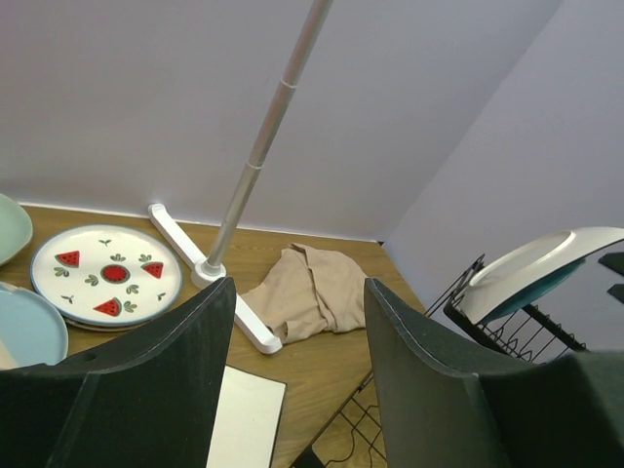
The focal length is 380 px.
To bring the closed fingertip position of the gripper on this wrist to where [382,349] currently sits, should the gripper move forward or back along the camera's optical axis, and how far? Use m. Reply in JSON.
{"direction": "back", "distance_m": 0.043}

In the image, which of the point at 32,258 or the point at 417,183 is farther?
the point at 417,183

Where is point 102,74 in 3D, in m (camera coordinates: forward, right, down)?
(0.557, -0.312, -0.242)

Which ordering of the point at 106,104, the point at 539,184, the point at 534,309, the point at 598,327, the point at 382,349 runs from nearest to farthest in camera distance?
the point at 382,349
the point at 106,104
the point at 534,309
the point at 598,327
the point at 539,184

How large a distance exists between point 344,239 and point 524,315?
0.462m

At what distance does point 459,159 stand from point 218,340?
95.6cm

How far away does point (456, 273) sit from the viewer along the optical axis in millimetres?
950

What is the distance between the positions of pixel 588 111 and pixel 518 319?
1.458ft

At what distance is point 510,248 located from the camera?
85.0 centimetres

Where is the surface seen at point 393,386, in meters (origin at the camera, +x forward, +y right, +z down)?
(0.094, 0.019, 0.037)

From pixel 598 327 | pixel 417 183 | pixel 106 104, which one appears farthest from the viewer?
pixel 417 183

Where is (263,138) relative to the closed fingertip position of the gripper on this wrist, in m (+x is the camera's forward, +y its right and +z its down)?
(0.364, -0.062, -0.153)

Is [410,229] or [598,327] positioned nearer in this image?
[598,327]

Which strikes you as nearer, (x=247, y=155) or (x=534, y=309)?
(x=534, y=309)

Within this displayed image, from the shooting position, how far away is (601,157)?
0.723m

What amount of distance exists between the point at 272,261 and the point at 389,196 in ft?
1.237

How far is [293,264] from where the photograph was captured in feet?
2.526

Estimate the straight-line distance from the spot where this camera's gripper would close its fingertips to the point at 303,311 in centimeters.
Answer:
57.8

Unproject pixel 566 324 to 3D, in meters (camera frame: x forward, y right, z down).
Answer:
(0.755, 0.505, 0.171)

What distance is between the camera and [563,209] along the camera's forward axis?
77.0cm

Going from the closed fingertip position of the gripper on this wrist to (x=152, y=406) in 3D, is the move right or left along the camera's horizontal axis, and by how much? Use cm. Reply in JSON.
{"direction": "left", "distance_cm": 2.5}

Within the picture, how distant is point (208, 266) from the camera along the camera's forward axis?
2.168 ft

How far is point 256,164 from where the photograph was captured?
1.762 feet

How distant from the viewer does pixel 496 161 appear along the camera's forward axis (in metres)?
0.884

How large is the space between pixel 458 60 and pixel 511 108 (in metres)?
0.179

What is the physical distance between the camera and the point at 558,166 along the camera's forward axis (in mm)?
781

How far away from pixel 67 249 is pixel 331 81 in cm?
53.2
